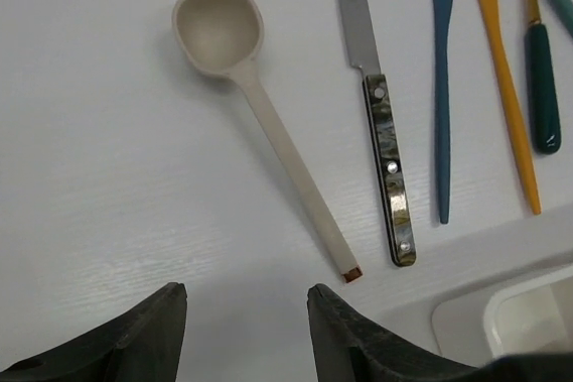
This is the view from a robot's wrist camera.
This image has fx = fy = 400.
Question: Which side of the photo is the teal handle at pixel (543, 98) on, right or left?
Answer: right

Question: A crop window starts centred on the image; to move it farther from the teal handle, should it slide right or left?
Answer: left

